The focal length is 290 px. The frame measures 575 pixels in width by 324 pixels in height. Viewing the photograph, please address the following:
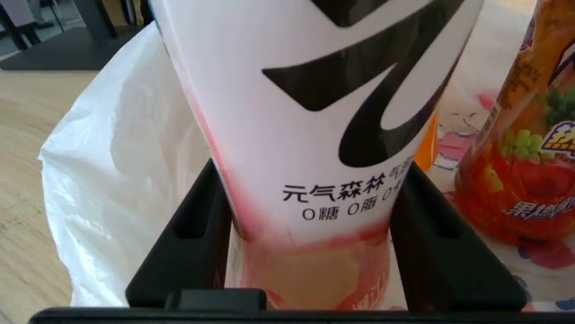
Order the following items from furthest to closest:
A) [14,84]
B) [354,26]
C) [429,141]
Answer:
[14,84], [429,141], [354,26]

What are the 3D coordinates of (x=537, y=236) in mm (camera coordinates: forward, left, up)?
(155, -134, -40)

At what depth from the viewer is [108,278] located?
0.10 m

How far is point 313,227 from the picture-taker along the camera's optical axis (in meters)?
0.07

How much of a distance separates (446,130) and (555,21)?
13.4 cm

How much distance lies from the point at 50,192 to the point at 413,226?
124 millimetres

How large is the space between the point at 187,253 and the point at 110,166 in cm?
6.0

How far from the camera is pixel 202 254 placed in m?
0.07

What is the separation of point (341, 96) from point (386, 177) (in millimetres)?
27

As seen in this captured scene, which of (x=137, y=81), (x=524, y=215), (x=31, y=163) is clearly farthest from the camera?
(x=31, y=163)

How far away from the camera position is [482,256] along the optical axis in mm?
74

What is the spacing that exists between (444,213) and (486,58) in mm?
198

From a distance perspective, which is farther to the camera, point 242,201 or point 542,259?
point 542,259

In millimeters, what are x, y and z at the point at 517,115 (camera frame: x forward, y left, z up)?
(136, -109, 21)

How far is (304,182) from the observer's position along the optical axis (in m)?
0.06

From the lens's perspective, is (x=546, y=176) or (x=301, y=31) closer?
(x=301, y=31)

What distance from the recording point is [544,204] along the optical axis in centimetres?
14.5

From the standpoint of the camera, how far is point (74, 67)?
0.44m

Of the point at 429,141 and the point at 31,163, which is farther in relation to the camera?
the point at 31,163

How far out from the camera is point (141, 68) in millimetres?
122

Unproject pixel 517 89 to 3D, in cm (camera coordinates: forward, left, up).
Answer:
(13.6, -10.9, 3.4)

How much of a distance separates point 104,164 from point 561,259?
0.23 metres

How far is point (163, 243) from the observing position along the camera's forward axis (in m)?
0.08
